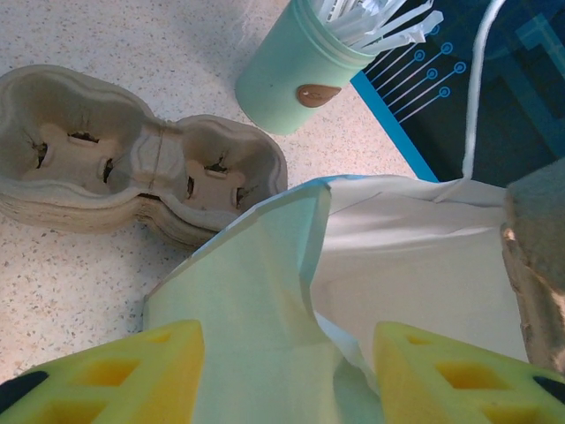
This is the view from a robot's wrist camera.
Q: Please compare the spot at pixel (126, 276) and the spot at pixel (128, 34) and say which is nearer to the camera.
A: the spot at pixel (126, 276)
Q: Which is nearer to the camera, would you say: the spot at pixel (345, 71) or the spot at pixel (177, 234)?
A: the spot at pixel (177, 234)
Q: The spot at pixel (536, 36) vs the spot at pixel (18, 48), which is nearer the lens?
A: the spot at pixel (18, 48)
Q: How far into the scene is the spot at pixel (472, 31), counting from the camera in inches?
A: 19.9 inches
